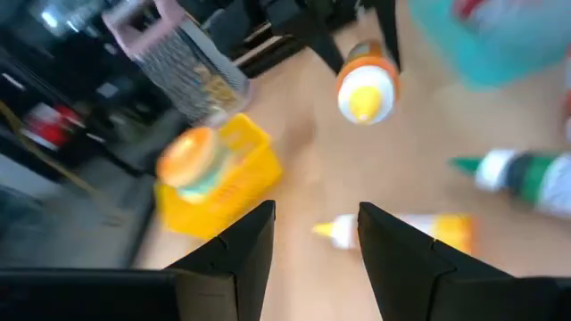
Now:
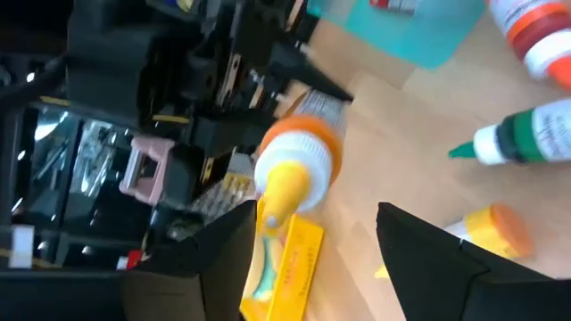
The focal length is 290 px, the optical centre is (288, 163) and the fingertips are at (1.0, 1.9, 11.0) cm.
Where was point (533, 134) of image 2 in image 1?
[542, 182]
